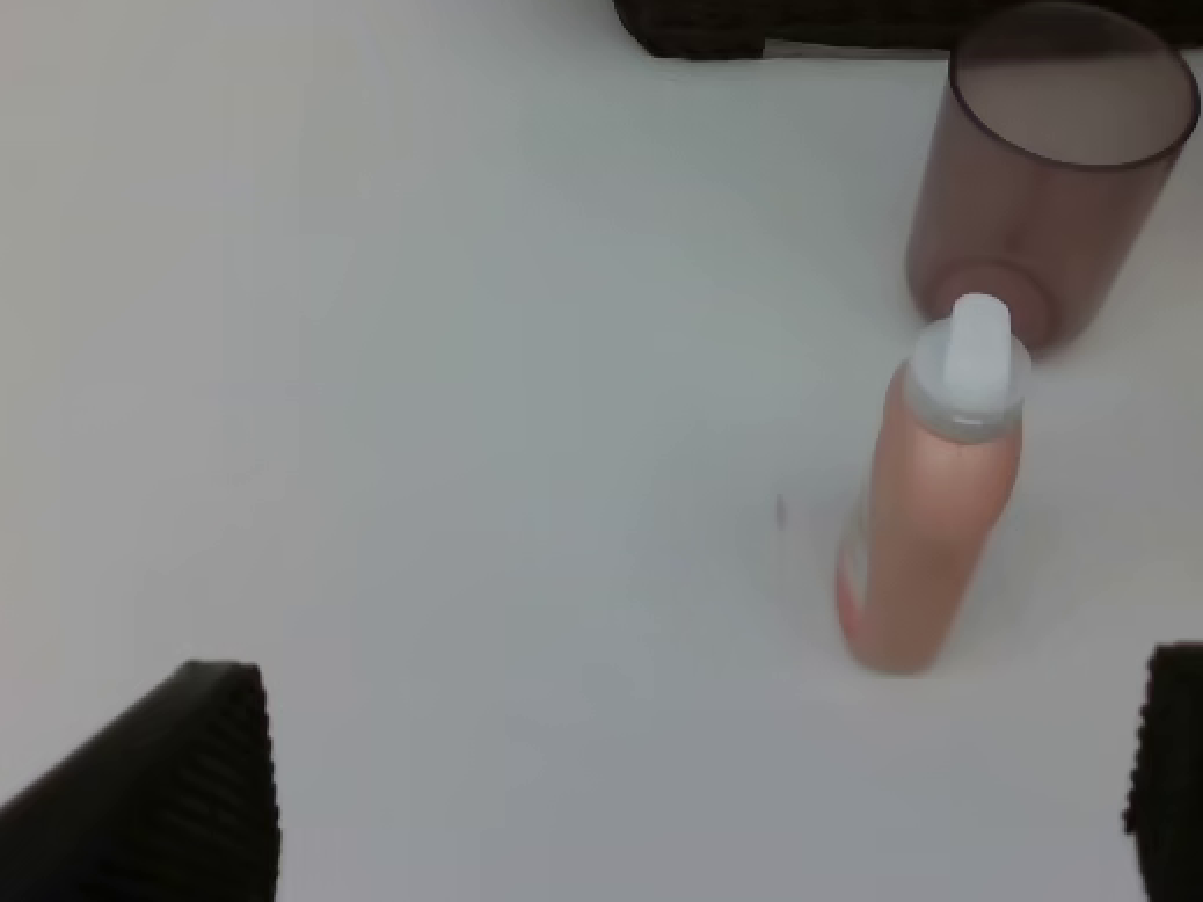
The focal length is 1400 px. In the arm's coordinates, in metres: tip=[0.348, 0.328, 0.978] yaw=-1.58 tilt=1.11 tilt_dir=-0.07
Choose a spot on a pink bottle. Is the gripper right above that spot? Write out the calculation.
Pink bottle: at (930, 508)
Going straight down, the gripper lands: below the image
Error right in the image ~ 0.079 m
Error up in the image ~ 0.131 m
Image right, in the arm's axes = (cos(yaw), sin(yaw)) = (cos(-1.58), sin(-1.58)) = (-0.009, -1.000)
Image up, in the arm's axes = (-sin(yaw), cos(yaw)) = (1.000, -0.009)
Move = error right * image right + error up * image up = 0.079 * (-0.009, -1.000) + 0.131 * (1.000, -0.009) = (0.130, -0.080) m
Goal = tip + move = (0.348, 0.328) + (0.130, -0.080) = (0.478, 0.248) m
Length of the move = sqrt(0.130**2 + (-0.080)**2) = 0.153 m
Lined up (within 0.02 m)? 0.153 >= 0.02, so no
